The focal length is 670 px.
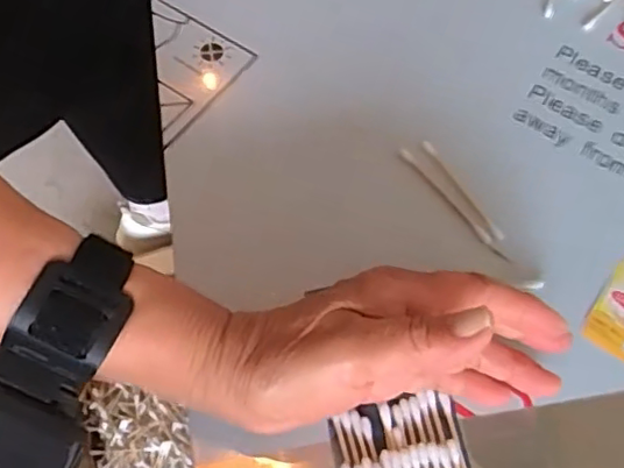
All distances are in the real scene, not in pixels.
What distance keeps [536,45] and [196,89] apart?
8.21 inches

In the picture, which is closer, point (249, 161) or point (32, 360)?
point (32, 360)

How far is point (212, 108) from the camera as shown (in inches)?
15.35

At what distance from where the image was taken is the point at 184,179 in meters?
0.377

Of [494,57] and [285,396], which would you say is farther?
[494,57]

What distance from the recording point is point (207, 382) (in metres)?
0.257

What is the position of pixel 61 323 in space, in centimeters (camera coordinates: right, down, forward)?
(-8.9, 3.2, 23.9)

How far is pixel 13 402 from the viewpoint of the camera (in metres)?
0.250

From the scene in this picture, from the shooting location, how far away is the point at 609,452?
0.309 metres

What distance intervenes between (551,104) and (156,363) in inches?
10.71

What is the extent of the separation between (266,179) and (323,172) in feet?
0.107

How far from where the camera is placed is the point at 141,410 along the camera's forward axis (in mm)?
706

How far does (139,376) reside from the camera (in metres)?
0.261

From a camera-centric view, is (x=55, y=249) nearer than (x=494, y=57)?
Yes

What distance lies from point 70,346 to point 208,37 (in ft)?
0.768

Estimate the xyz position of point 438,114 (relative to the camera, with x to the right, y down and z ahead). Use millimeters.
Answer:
(74, -70, 391)

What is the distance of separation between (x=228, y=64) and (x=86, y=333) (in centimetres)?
21.7

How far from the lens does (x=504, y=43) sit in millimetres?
413

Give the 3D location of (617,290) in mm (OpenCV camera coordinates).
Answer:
(156, 29, 341)

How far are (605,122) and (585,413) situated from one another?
17.0cm

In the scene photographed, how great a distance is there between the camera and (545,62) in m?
0.404
